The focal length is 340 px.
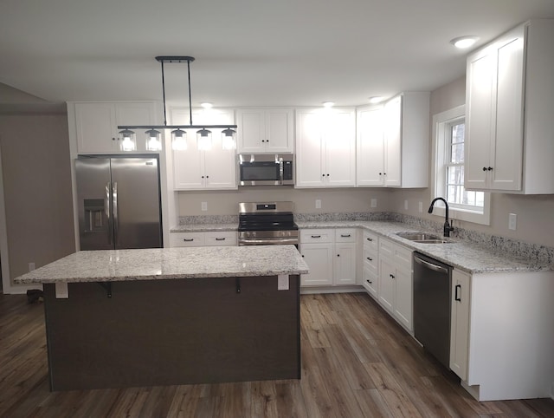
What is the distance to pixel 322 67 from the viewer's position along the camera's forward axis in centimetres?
295

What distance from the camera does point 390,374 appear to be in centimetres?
263

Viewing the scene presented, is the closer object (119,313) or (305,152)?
(119,313)

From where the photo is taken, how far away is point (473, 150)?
265cm

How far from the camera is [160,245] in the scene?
418 centimetres

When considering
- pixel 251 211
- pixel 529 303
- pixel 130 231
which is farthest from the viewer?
pixel 251 211

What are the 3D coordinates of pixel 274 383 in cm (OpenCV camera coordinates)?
(-2, 128, 254)

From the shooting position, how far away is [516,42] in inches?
86.0

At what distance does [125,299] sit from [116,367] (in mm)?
506

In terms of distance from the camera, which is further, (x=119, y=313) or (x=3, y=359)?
(x=3, y=359)

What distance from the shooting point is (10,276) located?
466cm

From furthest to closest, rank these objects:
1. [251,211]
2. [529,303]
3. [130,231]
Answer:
[251,211], [130,231], [529,303]

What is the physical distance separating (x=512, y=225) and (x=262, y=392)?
2.24 m

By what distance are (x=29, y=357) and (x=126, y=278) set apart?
1660mm

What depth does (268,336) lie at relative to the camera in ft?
8.40

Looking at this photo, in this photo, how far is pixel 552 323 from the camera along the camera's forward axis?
2271 mm

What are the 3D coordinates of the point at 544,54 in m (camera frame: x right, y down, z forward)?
(1.64, -0.95, 2.12)

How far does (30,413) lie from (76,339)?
1.59 feet

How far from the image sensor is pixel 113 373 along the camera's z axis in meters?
2.51

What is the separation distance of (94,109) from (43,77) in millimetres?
940

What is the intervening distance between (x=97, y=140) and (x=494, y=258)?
4.19m

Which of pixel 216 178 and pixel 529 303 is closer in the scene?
pixel 529 303

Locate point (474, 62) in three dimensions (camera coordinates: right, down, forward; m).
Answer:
(1.48, -1.10, 2.59)
